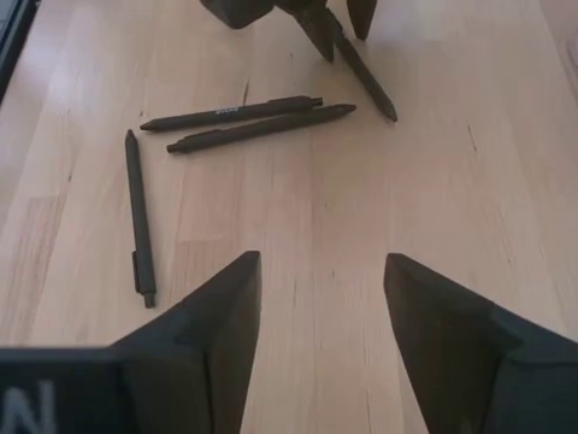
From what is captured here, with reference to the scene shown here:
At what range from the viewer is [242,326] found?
0.085m

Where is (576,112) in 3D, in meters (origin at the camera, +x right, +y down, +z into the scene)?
(0.204, -0.074, 0.274)

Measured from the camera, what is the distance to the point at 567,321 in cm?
22.0

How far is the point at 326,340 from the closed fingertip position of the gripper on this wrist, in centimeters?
13.4

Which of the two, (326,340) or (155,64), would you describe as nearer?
(326,340)

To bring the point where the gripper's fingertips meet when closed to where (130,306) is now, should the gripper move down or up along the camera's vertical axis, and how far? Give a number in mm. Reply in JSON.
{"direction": "down", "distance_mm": 40}

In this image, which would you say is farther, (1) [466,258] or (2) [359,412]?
(1) [466,258]

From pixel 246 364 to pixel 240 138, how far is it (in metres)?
0.231

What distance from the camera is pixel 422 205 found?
259mm

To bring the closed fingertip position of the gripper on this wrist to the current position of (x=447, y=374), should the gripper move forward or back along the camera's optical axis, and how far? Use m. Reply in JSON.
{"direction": "back", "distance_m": 0.038}

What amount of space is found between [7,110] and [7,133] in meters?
0.028

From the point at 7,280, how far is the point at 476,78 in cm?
37.7

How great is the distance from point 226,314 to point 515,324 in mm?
51

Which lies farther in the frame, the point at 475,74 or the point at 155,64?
the point at 155,64

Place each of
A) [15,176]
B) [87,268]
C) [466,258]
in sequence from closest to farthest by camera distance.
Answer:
1. [466,258]
2. [87,268]
3. [15,176]

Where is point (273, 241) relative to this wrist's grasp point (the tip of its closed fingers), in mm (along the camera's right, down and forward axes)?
(-20, -2, 152)

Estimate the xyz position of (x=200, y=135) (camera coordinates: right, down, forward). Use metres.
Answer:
(-0.068, -0.063, 0.299)

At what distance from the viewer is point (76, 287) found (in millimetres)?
265

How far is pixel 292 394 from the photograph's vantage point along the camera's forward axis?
22.1 cm

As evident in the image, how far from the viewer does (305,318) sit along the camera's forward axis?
0.781ft

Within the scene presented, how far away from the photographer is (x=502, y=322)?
0.215 feet

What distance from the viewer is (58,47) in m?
0.374

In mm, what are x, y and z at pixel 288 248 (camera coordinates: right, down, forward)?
(0, 21, 258)

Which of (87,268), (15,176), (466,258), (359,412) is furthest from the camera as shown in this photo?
(15,176)

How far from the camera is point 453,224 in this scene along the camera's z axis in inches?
9.90

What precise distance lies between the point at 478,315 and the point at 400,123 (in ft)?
0.793
